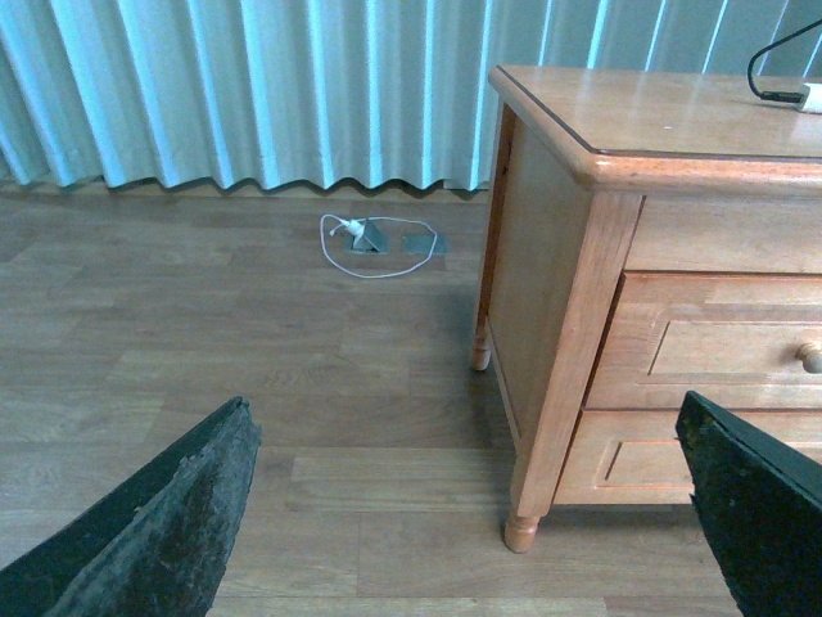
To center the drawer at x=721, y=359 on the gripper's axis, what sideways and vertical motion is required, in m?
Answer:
right 0.268 m, then down 0.189 m
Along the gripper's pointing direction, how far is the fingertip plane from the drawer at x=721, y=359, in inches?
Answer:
11.6 in
